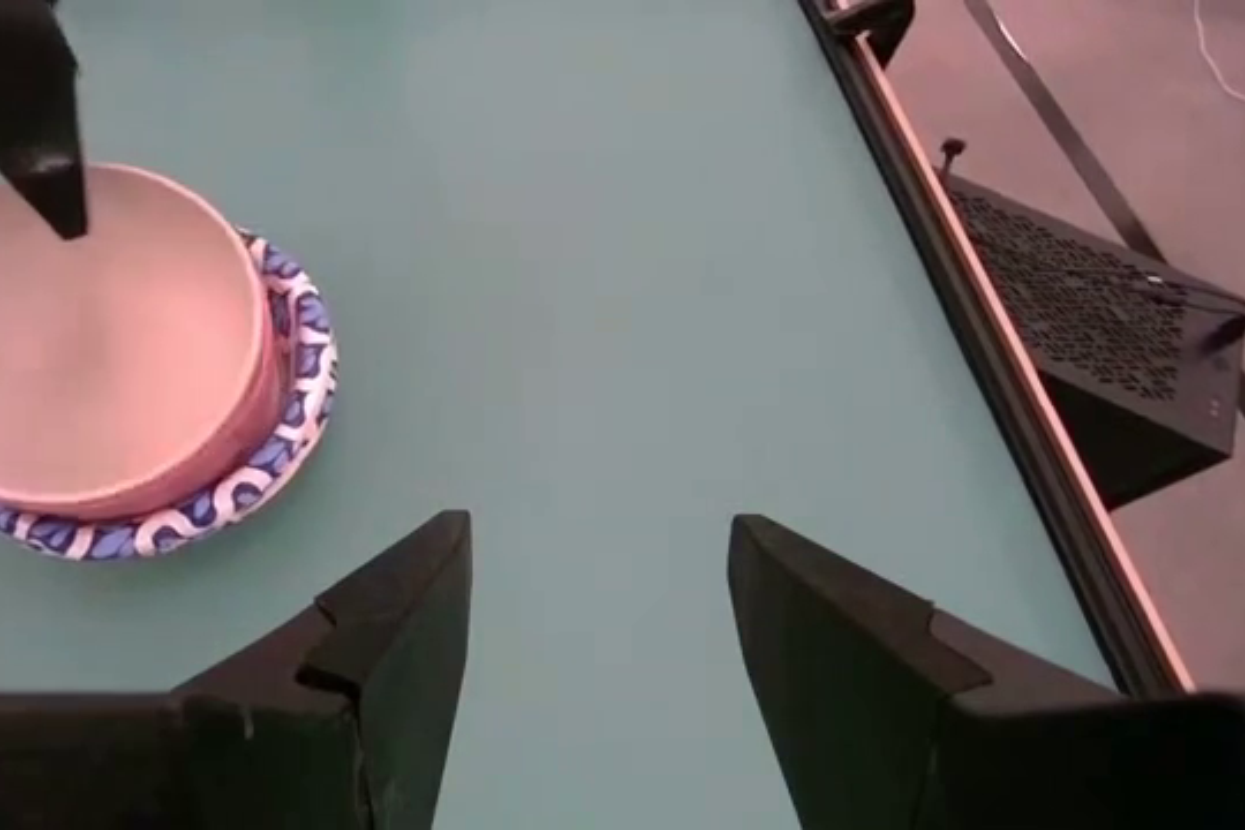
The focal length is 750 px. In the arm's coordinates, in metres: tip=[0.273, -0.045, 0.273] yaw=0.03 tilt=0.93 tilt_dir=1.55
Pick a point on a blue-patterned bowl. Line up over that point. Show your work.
Blue-patterned bowl: pixel (139, 538)
Going straight down, the gripper lands at: (519, 780)
Offset right in the image ≈ -0.168 m
Offset up in the image ≈ 0.086 m
Image right, in the arm's axes = (cos(yaw), sin(yaw)) = (cos(0.03), sin(0.03)) = (1.000, 0.030)
Image up, in the arm's axes = (-sin(yaw), cos(yaw)) = (-0.030, 1.000)
Move = offset right · image right + offset up · image up = -0.168 · (1.000, 0.030) + 0.086 · (-0.030, 1.000) = (-0.171, 0.081) m
New position = tip + move = (0.273, -0.045) + (-0.171, 0.081) = (0.102, 0.036) m
Length of the move = √((-0.171)² + 0.081²) = 0.189 m
Lined up before the move (within 0.02 m)? 0.189 ≥ 0.02, so no
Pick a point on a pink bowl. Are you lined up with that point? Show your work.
Pink bowl: pixel (77, 367)
Going straight down, the gripper lands at: (519, 780)
Offset right in the image ≈ -0.222 m
Offset up in the image ≈ 0.173 m
Image right, in the arm's axes = (cos(yaw), sin(yaw)) = (cos(0.03), sin(0.03)) = (1.000, 0.030)
Image up, in the arm's axes = (-sin(yaw), cos(yaw)) = (-0.030, 1.000)
Move = offset right · image right + offset up · image up = -0.222 · (1.000, 0.030) + 0.173 · (-0.030, 1.000) = (-0.227, 0.166) m
New position = tip + move = (0.273, -0.045) + (-0.227, 0.166) = (0.046, 0.121) m
Length of the move = √((-0.227)² + 0.166²) = 0.281 m
Lined up (within 0.02 m)? 0.281 ≥ 0.02, so no
